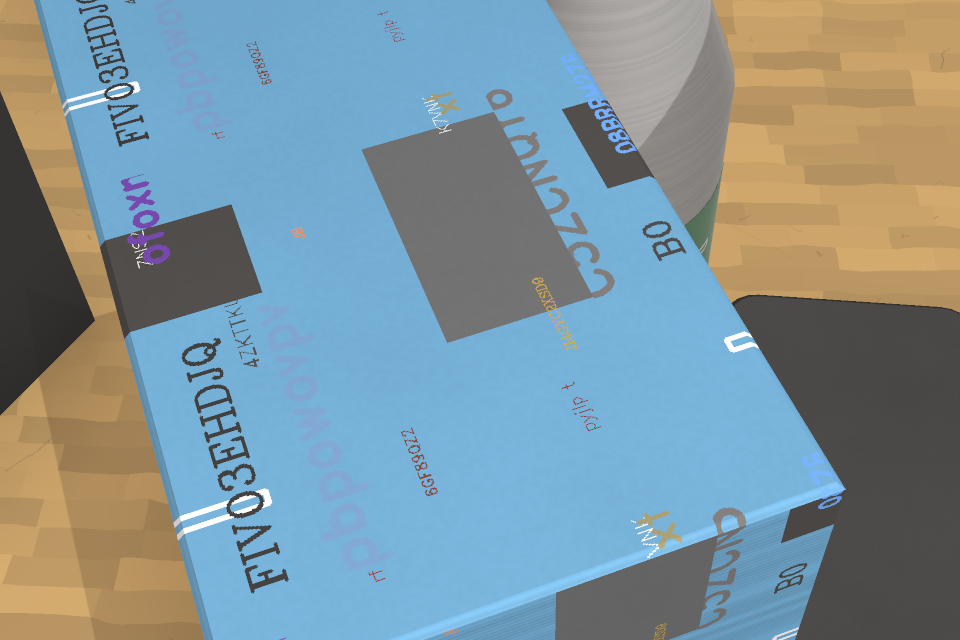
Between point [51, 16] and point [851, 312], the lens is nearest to point [51, 16].
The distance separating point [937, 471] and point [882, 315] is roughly 5.3 centimeters.
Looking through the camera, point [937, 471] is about 37.8 centimeters away.
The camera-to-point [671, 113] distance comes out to 26.8 centimeters.
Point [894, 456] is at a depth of 38.1 centimeters.
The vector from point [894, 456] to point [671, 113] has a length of 15.6 centimeters.
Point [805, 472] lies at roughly 13.7 centimeters from the camera.
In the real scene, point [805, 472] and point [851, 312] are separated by 28.6 centimeters, point to point.
